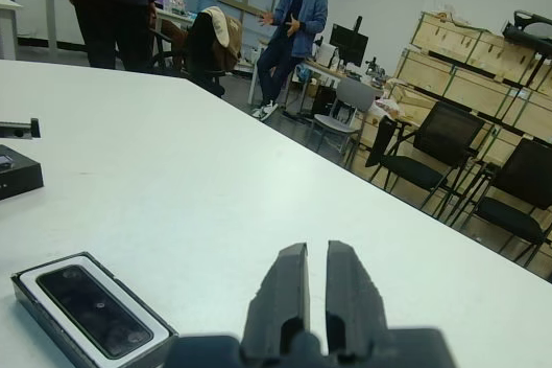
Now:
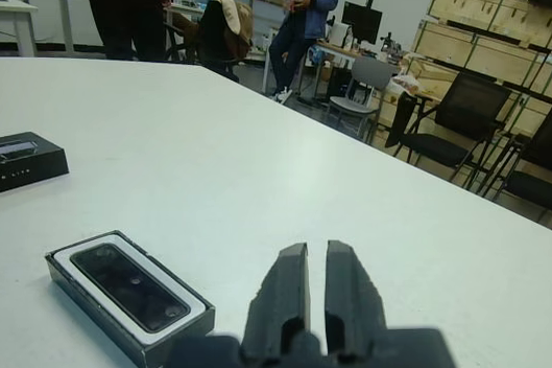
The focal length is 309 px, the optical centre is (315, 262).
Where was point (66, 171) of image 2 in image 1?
[40, 186]
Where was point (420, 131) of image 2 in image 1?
[398, 153]
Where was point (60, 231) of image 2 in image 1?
[27, 248]
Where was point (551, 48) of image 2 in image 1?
[523, 84]
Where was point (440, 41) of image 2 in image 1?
[421, 69]
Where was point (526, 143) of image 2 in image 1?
[496, 172]
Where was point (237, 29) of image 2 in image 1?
[225, 42]
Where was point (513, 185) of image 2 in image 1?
[483, 210]
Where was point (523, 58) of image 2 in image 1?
[497, 91]
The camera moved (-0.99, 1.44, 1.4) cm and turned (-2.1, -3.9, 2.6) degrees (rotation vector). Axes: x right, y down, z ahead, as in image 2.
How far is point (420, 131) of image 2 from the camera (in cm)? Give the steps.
Match in image 1: (398, 153)
Lens distortion: small
Without the rotation = (398, 153) rotated by (2.1, 3.9, -2.6) degrees = (417, 133)
Disparity in x = 417 - 420 = -3 px, too small to triangulate
Estimated depth ≈ 266.5 cm
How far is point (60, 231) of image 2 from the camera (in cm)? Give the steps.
Match in image 1: (27, 248)
Lens distortion: small
Without the rotation = (27, 248) rotated by (2.1, 3.9, -2.6) degrees = (63, 250)
Disparity in y = 250 - 231 = 19 px
Pixels from centre = 250 - 262 = -12 px
Depth = (focal length × move down - pixels from centre × move ahead) / disparity = (309 × 1.44 - (-12) × 1.4) / 19 = (444.96 - (-16.8)) / 19 = 461.76 / 19 = 24.3 cm
